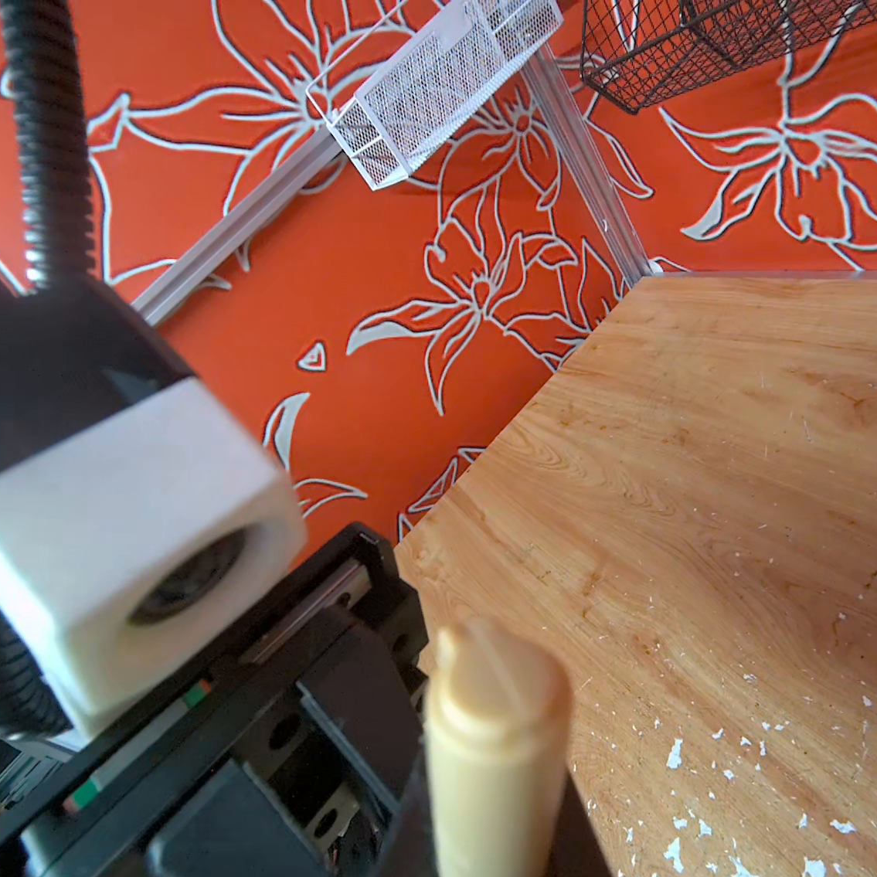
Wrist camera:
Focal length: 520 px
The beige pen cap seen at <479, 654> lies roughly 5.7 centimeters from the fingertips.
